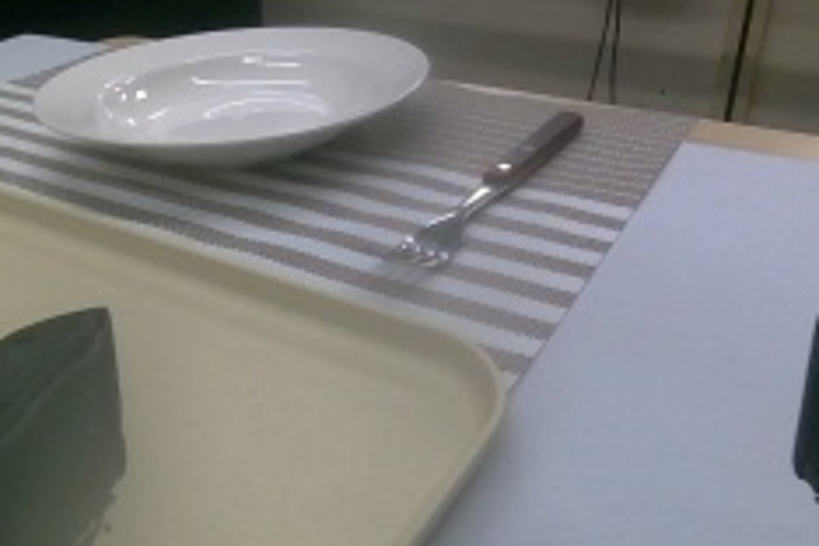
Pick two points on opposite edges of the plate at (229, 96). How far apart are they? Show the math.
Real size ≈ 19.6 cm
Edges: (36, 96), (407, 96)
Size in the image = 407 - 36 = 371 px
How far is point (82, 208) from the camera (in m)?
0.36
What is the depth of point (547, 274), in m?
0.29
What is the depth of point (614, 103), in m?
1.50
